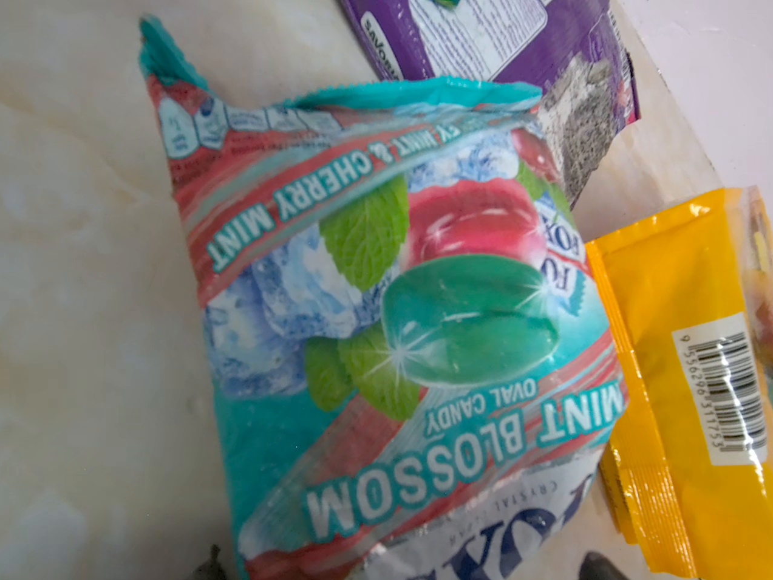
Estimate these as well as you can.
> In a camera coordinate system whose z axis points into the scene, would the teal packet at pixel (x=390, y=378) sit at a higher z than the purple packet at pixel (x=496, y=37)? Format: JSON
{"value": "no"}
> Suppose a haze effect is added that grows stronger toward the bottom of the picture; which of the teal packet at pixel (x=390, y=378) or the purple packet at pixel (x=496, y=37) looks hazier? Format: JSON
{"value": "the teal packet"}
